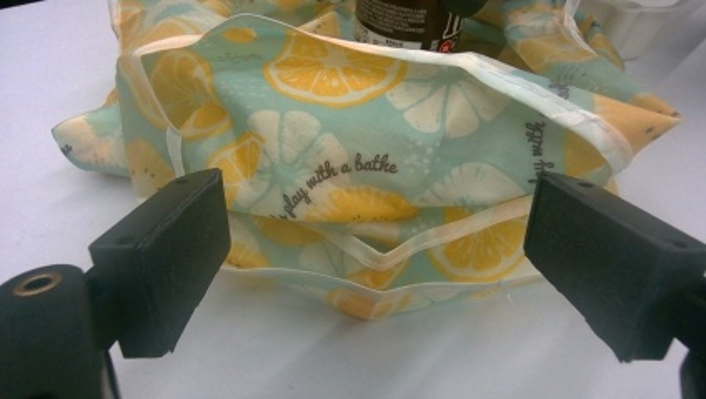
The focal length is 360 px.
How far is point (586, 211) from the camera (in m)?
0.079
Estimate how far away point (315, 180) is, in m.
0.118
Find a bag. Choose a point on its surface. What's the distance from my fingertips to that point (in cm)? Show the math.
Where the fingertips would meet: pixel (369, 184), depth ≈ 10.8 cm
Bag: pixel (380, 147), depth ≈ 11.5 cm
Ahead = object depth − fingertip depth = 11.5 − 10.8 = 0.7 cm
Right of the fingertips ≈ 0.4 cm
Down from the fingertips ≈ -1.2 cm
Straight-line distance = √(ahead² + right² + down²) = √(0.7² + 0.4² + (-1.2)²) = 1.4 cm
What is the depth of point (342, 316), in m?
0.133
